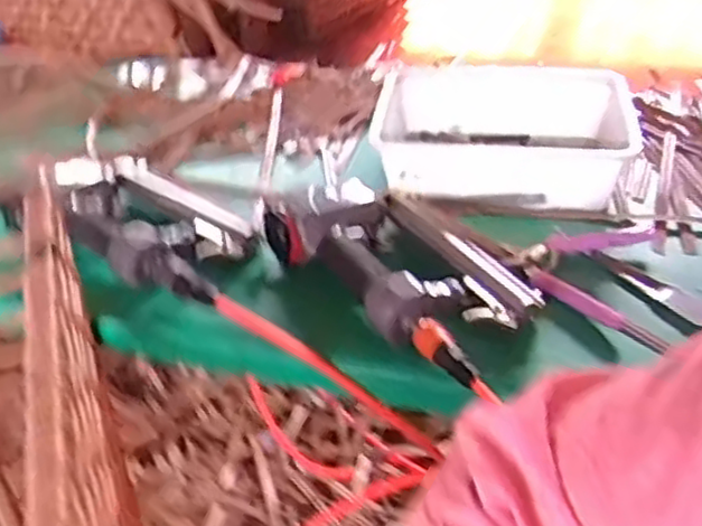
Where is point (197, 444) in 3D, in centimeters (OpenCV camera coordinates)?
(-23.8, 28.2, 121.9)

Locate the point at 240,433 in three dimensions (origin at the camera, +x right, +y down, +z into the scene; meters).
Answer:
(-0.178, 0.274, 1.263)

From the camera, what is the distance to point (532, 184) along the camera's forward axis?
32.53 inches

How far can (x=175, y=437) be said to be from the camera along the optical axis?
4.078 feet

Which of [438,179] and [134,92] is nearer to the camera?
[438,179]

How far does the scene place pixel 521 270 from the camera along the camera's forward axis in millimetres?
750

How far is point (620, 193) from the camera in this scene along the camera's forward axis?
848 mm

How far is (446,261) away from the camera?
0.728 metres

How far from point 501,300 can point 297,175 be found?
1.124 feet

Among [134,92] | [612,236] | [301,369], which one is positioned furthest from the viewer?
[134,92]

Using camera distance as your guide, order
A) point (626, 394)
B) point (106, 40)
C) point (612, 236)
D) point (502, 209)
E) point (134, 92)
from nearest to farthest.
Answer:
point (626, 394) → point (612, 236) → point (502, 209) → point (134, 92) → point (106, 40)

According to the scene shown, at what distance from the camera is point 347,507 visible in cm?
108.0

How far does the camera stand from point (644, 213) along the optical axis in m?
0.814

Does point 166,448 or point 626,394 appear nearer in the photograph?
point 626,394

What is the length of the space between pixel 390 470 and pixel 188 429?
1.154 feet

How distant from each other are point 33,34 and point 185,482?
84.9 centimetres

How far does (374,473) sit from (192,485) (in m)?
0.269

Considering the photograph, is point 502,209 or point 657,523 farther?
point 502,209

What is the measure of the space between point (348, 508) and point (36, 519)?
0.744m

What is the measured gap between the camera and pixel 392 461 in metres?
1.182

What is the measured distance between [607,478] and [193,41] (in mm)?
1186

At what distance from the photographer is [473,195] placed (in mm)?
853

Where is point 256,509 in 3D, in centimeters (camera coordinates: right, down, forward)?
(-13.0, 34.0, 108.5)
